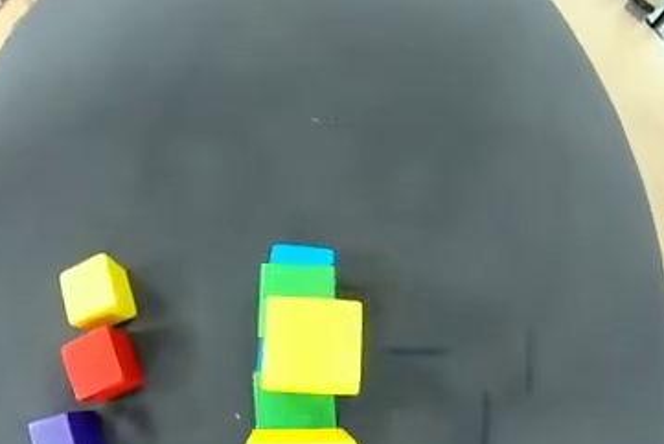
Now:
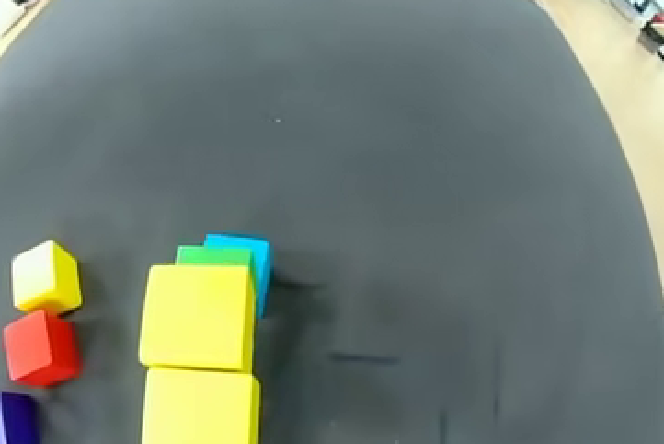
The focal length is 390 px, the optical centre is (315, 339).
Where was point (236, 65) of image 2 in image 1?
[262, 61]
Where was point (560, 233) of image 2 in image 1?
[575, 225]
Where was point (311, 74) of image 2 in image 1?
[339, 71]
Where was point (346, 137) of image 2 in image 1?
[381, 137]
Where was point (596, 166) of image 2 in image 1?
[604, 157]
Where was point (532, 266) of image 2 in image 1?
[553, 258]
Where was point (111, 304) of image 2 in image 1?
[171, 313]
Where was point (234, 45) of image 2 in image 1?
[256, 39]
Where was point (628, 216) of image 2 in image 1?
[633, 205]
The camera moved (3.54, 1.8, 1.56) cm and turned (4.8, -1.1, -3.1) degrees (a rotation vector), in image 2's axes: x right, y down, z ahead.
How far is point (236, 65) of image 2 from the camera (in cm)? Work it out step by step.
Match in image 1: (262, 61)
Lens distortion: too large to triangulate
Depth by eye ≈ 23.8 cm
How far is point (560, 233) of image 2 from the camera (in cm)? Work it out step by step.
Match in image 1: (575, 225)
Lens distortion: too large to triangulate
Depth by eye ≈ 22.2 cm
